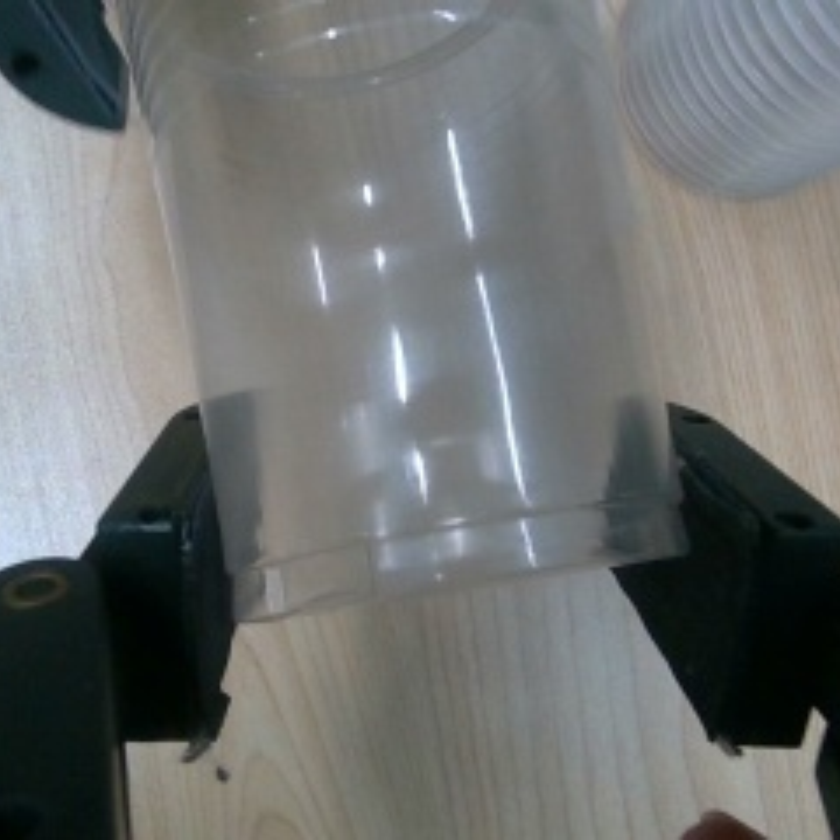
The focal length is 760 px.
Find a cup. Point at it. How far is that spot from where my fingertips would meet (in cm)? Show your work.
Where the fingertips would meet: pixel (419, 463), depth ≈ 11.2 cm
Cup: pixel (407, 334), depth ≈ 7.4 cm
Forward = object depth − fingertip depth = 7.4 − 11.2 = -3.8 cm
Right of the fingertips ≈ -0.4 cm
Down from the fingertips ≈ -1.5 cm
Distance = √(forward² + right² + down²) = √((-3.8)² + (-0.4)² + (-1.5)²) = 4.1 cm
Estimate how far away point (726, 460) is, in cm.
8.2
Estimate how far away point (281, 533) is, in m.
0.076
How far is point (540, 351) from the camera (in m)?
0.075
